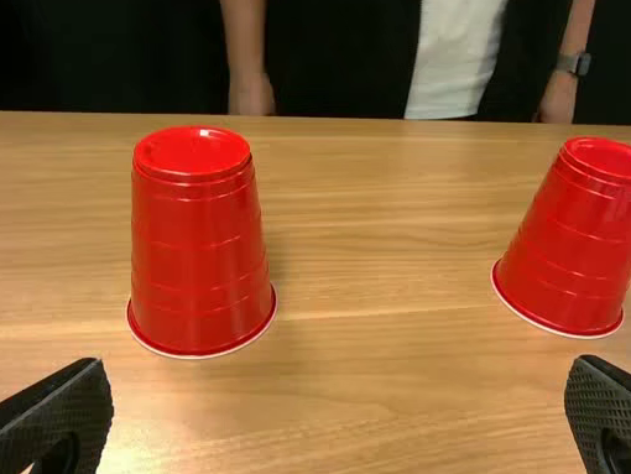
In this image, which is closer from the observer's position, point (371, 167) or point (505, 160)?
point (371, 167)

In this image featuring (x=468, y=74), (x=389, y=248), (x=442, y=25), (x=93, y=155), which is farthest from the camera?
(x=468, y=74)

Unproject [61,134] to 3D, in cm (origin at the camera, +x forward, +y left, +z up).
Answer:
(52.1, 27.2, 11.0)

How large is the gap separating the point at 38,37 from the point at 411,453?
66.9 centimetres

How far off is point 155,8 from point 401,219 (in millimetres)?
467

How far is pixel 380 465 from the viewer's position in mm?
242

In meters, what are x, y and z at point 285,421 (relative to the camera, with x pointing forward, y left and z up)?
(0.259, 0.016, -0.097)

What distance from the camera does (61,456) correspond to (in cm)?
6.9

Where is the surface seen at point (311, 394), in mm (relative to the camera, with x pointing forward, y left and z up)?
(274, 2, -88)

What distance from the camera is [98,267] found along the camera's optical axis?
34.9cm

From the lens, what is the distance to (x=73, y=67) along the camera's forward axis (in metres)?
0.657

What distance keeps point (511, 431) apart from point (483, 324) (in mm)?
81

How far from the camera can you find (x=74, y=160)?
476mm

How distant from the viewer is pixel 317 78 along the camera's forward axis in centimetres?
66.4

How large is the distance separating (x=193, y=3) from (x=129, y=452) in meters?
0.600

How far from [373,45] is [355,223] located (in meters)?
0.319

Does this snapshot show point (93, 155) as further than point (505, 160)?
No

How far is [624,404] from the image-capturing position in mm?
67

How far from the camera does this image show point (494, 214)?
0.452m

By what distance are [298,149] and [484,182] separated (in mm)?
204

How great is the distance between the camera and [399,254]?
38.8 centimetres

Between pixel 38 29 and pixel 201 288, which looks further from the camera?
pixel 38 29

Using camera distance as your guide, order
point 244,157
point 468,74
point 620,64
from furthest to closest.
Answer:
point 620,64 > point 468,74 > point 244,157
